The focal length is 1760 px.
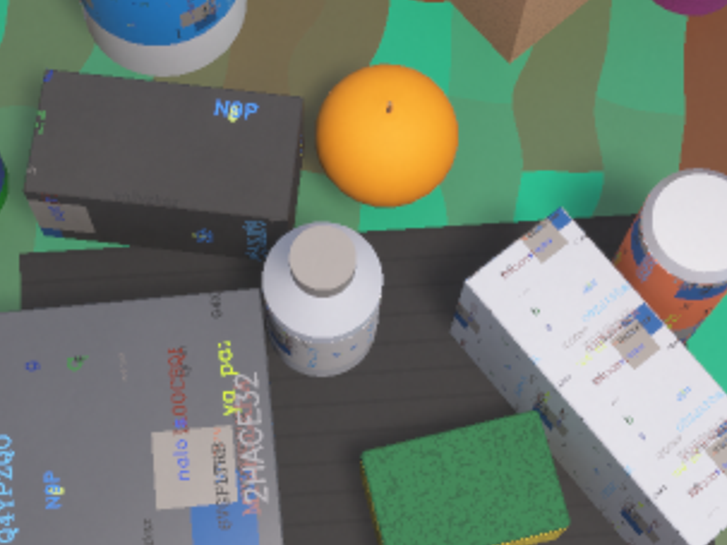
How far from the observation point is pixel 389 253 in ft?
2.959

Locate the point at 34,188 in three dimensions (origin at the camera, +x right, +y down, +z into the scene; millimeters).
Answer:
(-156, -40, 831)

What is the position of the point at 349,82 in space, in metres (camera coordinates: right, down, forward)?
(-0.007, -0.094, 0.868)

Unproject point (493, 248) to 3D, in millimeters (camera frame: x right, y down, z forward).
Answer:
(66, -12, 904)

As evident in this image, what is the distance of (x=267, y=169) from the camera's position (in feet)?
2.747

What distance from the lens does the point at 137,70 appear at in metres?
0.924

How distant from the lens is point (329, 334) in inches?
31.78

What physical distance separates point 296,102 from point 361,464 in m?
0.177

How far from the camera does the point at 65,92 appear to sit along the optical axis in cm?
84.6

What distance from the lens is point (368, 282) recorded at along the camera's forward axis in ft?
2.643

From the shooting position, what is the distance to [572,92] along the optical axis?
36.64 inches

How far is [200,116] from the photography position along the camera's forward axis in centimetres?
84.4

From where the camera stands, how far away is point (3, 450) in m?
0.805
